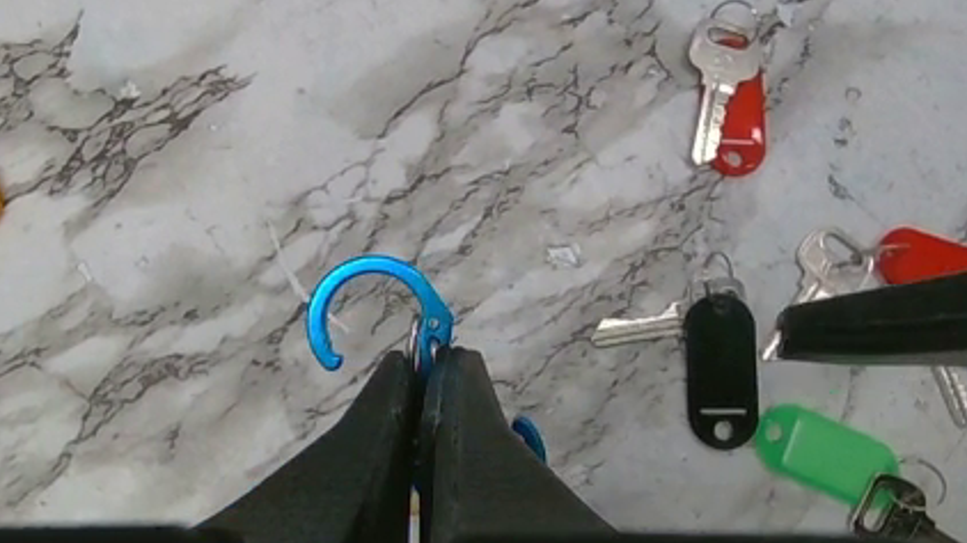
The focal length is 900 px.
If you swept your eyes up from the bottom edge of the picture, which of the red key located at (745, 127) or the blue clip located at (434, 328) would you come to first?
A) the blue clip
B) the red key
A

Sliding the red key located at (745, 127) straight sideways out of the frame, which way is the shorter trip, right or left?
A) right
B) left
A

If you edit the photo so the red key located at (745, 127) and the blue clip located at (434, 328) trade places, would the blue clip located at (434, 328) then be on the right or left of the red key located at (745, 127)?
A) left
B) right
B

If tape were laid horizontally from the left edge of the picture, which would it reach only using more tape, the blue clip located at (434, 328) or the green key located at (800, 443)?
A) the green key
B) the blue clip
A

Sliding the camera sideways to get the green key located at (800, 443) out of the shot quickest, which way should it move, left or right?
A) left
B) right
A

